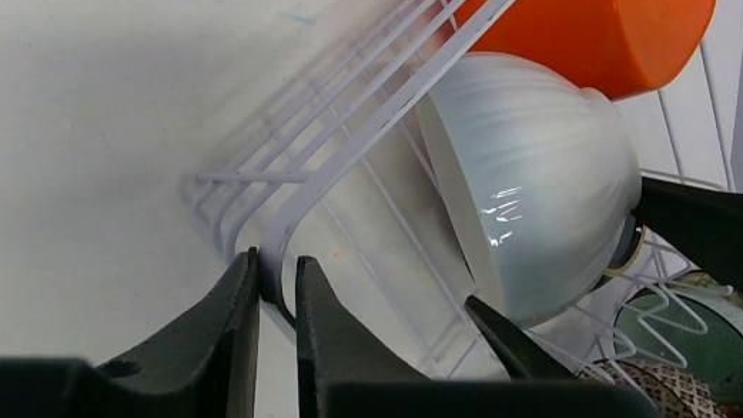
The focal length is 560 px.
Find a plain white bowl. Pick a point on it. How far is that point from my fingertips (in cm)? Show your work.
Where the fingertips would meet: at (280, 267), depth ≈ 14.9 cm
Plain white bowl: at (531, 153), depth ≈ 18.2 cm
Forward = object depth - fingertip depth = 18.2 - 14.9 = 3.3 cm
Right of the fingertips ≈ 8.1 cm
Down from the fingertips ≈ -3.3 cm
Distance = √(forward² + right² + down²) = √(3.3² + 8.1² + (-3.3)²) = 9.3 cm
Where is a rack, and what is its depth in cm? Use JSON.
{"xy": [284, 161], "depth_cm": 27.0}
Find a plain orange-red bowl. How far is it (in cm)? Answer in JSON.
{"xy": [616, 14], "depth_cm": 23.5}
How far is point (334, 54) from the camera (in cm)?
27.7
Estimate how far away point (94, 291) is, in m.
0.230
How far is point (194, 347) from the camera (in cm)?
8.4
